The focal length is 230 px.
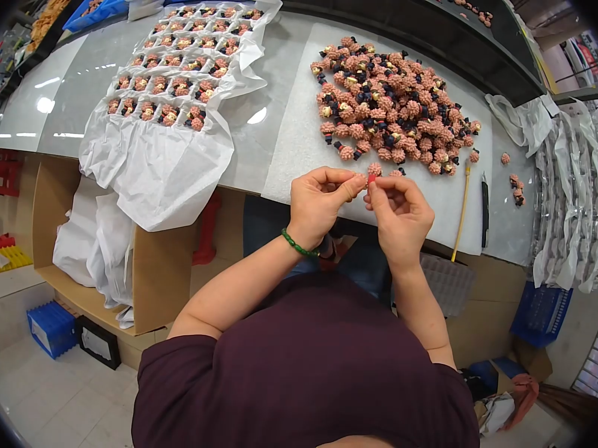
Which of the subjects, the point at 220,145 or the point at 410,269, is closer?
the point at 410,269

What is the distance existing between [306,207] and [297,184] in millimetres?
34

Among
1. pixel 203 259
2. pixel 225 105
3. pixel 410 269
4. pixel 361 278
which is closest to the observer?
pixel 410 269

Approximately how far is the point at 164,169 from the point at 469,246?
48.8 centimetres

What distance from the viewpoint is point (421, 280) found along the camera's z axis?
0.251 meters

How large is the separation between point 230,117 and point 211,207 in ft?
2.111

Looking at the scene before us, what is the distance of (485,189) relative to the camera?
313 millimetres

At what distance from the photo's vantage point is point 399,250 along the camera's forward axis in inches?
9.05

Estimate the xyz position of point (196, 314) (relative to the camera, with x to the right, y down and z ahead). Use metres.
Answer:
(-0.134, 0.119, 0.265)

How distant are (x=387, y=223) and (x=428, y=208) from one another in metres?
0.049

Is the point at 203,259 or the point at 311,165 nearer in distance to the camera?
the point at 311,165

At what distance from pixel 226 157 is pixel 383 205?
20.6 cm

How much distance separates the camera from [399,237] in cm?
22.7

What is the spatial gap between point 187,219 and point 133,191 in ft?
0.290

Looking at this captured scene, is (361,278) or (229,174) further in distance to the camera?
(361,278)

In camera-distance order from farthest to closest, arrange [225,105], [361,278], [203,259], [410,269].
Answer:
[203,259]
[361,278]
[225,105]
[410,269]

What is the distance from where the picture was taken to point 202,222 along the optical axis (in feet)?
2.743

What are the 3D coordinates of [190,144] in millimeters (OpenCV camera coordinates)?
(-140, -103, 261)

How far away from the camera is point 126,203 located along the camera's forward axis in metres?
0.237

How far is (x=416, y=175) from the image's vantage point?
1.035 ft

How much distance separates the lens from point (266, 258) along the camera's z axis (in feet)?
0.859

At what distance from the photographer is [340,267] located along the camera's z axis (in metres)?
0.539

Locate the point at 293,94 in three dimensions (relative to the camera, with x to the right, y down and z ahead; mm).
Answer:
(-8, -192, 302)
